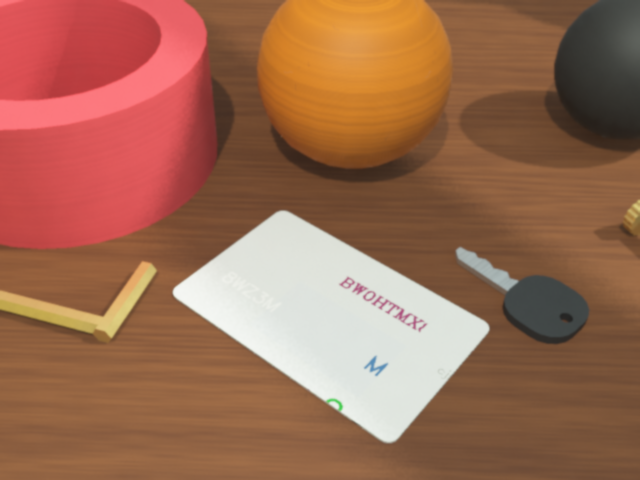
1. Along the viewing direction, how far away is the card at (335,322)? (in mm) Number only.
224
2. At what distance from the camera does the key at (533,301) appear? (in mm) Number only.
228
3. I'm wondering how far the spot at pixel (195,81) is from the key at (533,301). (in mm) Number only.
132
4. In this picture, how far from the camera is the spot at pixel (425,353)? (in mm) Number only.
215
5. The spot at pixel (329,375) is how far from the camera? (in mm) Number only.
209
